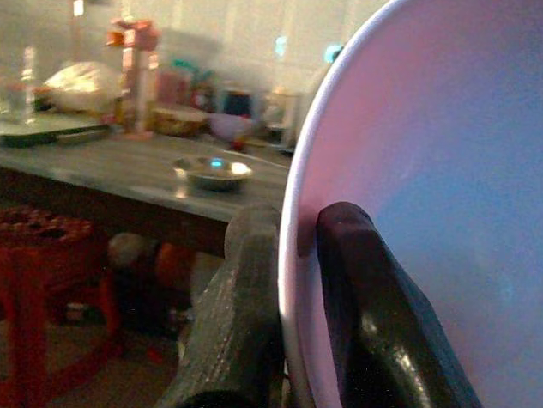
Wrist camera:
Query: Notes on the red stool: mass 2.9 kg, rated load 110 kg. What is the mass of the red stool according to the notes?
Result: 2.9 kg
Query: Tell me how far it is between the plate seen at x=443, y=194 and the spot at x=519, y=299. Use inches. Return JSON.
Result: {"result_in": 1.8}
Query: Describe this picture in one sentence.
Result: A dark gripper is on the rim of a large pale bowl-like object, with a cluttered counter, a shiny metal dish and a red stool blurred in the background.
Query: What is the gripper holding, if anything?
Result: The rim of a large, pale bowl-like object
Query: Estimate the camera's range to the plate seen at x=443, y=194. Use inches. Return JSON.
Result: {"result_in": 4.4}
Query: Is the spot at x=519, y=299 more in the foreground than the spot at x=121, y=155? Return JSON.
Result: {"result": true}
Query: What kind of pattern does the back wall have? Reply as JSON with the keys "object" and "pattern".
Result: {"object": "back wall", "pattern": "tiled"}
